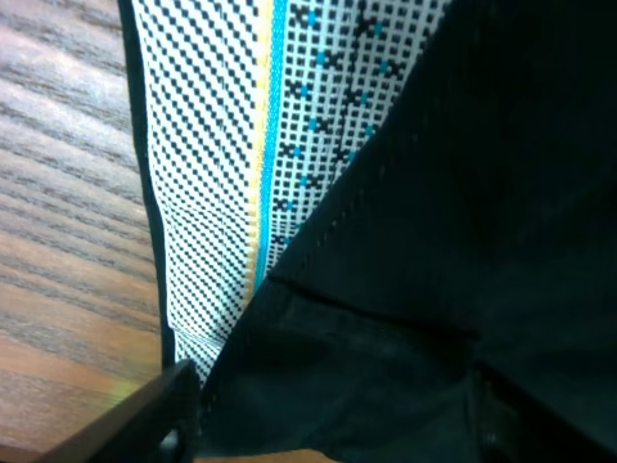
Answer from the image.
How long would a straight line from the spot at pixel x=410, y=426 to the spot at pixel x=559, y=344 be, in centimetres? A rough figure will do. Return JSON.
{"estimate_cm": 5}

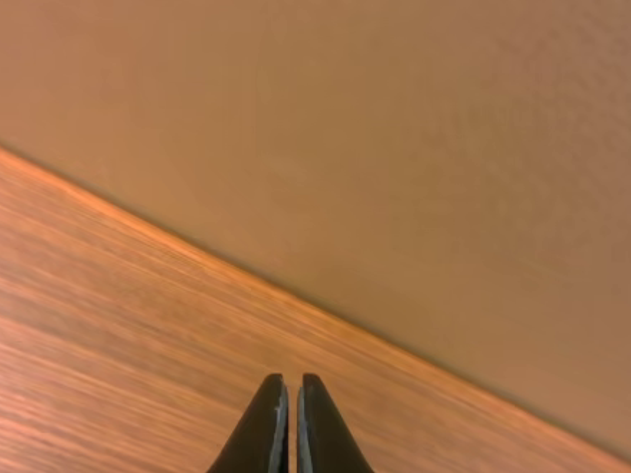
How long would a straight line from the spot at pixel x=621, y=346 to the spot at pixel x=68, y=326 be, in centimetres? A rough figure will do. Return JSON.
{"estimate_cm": 34}

